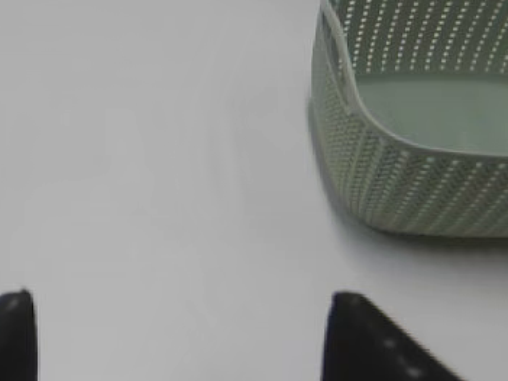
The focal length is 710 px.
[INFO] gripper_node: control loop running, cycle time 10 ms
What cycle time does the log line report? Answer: 10 ms
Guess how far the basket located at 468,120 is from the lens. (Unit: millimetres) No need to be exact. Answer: 464 mm
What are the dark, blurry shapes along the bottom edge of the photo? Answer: They are most likely the fingers of the gripper.
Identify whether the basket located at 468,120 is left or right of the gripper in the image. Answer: Right
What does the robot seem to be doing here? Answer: It's unclear, but the open, empty gripper may be about to reach for something or may have just let something go.
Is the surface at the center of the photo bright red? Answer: No, it's pale grey or white.
